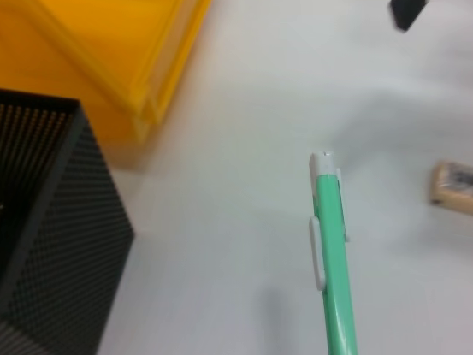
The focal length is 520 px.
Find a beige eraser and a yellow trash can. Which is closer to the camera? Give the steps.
Beige eraser: pixel (464, 189), depth ≈ 26.0 cm
Yellow trash can: pixel (122, 11), depth ≈ 34.8 cm
Comparison: 26.0 < 34.8
Closer: beige eraser
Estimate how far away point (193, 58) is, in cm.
32.9
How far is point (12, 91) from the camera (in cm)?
17.8
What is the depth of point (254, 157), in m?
0.29
